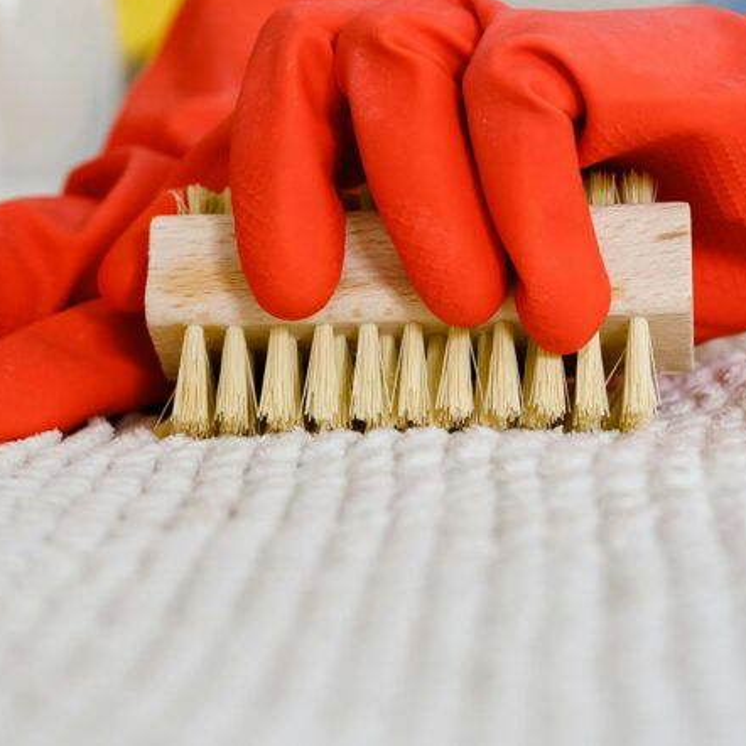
- How far from the camera would you say the scrub brush is?
- roughly 17.9 in
- Q: distance between the scrub brush seen at column 405, row 336 and the surface at column 64, row 129?
- roughly 17.5 in
- Is the wooden brush handle located more distant from the camera compared to the surface at column 64, row 129?
- no
- Could you estimate how far the surface at column 439, row 306 is from the camera?
- roughly 17.2 in
- Please tell me the depth of the surface at column 196, row 238 as seen from the camera.
- roughly 18.0 in
- Depth estimate for the surface at column 53, row 238, please.
- roughly 19.9 in
